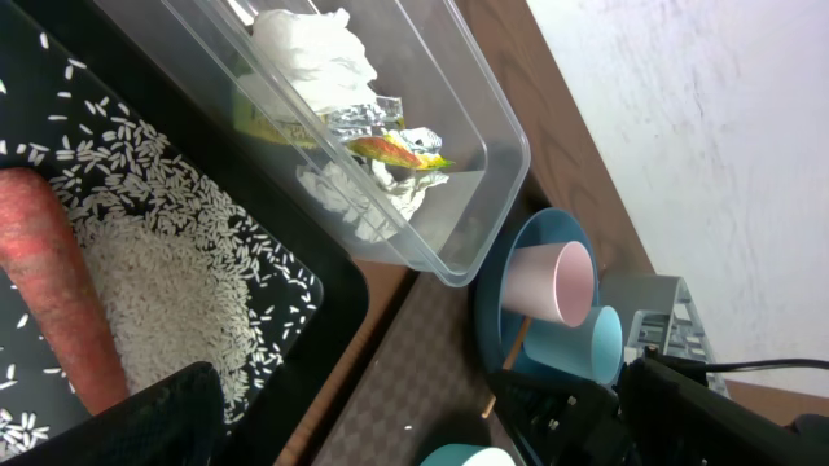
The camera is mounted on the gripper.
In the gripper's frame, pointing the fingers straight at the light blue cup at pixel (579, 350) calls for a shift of 6.0 inches to the right and 7.9 inches down.
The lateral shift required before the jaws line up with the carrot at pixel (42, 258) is 6.2 inches to the left.
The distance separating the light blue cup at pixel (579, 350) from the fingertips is 13.7 inches.
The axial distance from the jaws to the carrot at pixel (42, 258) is 3.2 inches.
